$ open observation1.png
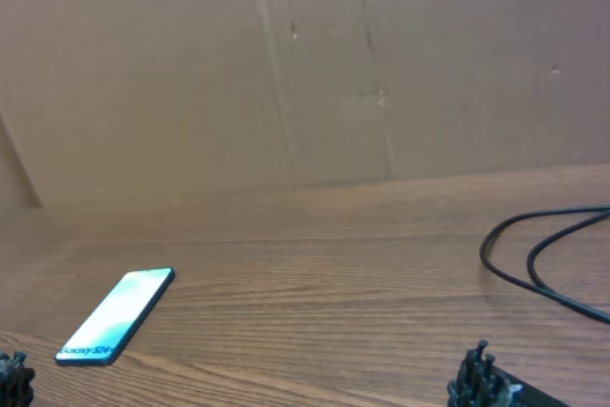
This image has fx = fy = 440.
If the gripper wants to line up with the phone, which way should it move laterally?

Left

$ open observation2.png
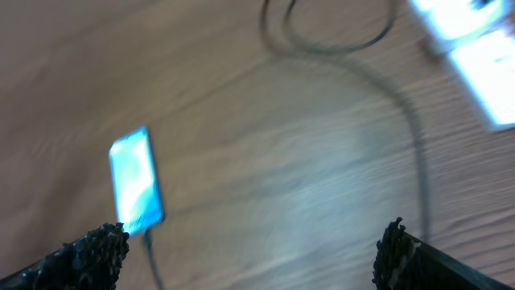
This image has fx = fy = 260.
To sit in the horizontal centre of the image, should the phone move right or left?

Right

